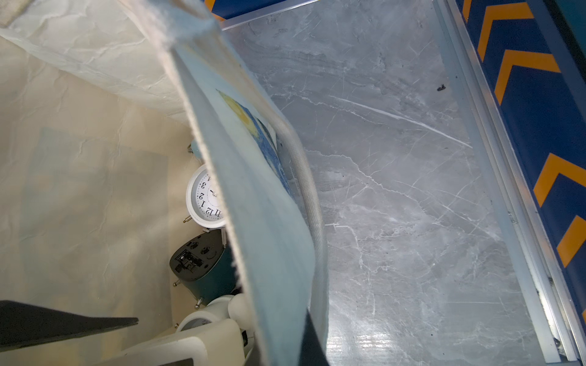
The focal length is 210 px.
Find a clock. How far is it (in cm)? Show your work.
Location: (204, 209)
Opposite edges: (194, 172), (210, 228)
Apparent span = √((210 − 194)² + (228 − 172)²) = 58 px
True span ≈ 7.7 cm
Distance = focal length × true span ÷ apparent span = 210 × 7.7 ÷ 58 = 27.9 cm
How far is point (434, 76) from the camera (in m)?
0.343
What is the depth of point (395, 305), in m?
0.295
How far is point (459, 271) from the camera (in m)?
0.288
